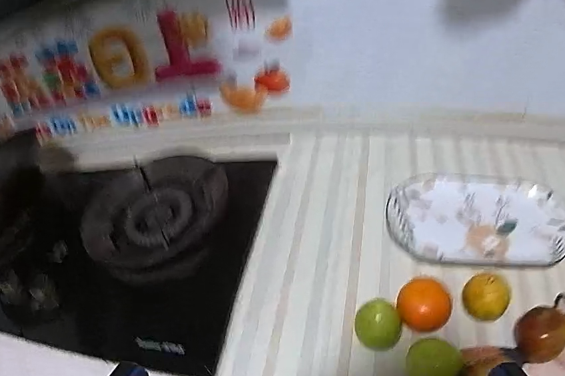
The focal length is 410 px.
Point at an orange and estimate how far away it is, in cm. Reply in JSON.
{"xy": [426, 305], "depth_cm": 43.6}
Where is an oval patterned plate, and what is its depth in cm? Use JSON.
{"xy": [440, 217], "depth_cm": 56.0}
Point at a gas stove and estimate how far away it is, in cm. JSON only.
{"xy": [126, 263], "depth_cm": 53.7}
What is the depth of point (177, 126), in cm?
76.2
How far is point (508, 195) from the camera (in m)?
0.568
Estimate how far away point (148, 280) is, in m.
0.553
